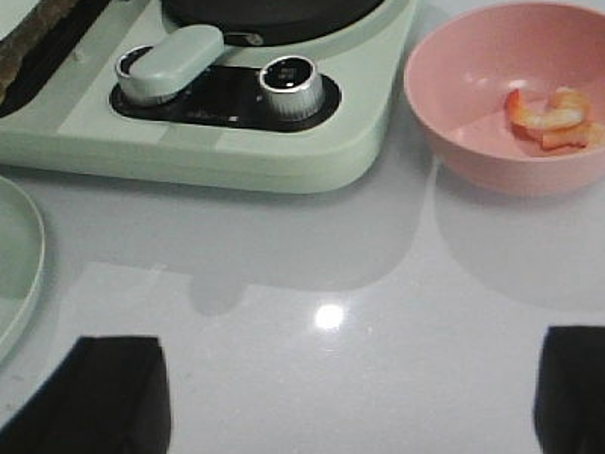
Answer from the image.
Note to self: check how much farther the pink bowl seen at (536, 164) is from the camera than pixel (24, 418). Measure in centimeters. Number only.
25.8
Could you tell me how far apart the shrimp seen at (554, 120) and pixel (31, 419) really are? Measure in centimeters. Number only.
36.4
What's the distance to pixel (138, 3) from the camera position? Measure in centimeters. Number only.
48.9
